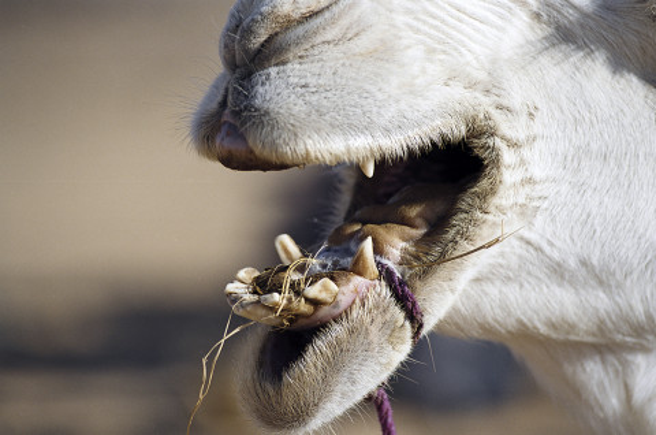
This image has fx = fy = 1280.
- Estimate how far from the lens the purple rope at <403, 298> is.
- I'd estimate 1015 millimeters.
